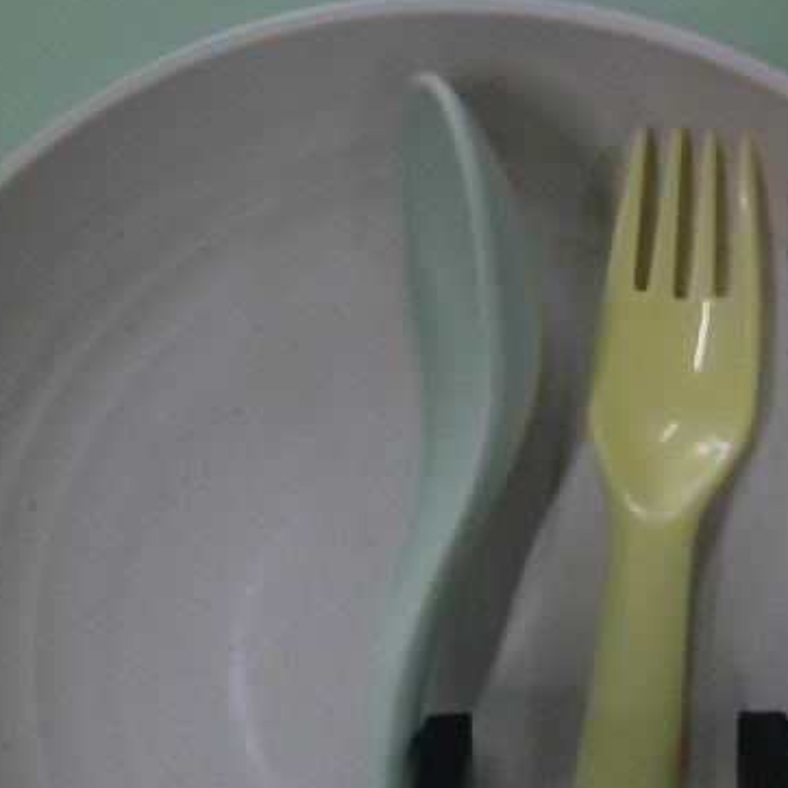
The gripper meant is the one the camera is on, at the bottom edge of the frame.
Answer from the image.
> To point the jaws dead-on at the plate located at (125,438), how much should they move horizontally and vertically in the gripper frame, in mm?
left 78, then up 52
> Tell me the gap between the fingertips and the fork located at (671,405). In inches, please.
2.3
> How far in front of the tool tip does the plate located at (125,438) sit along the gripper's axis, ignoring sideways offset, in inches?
0.4
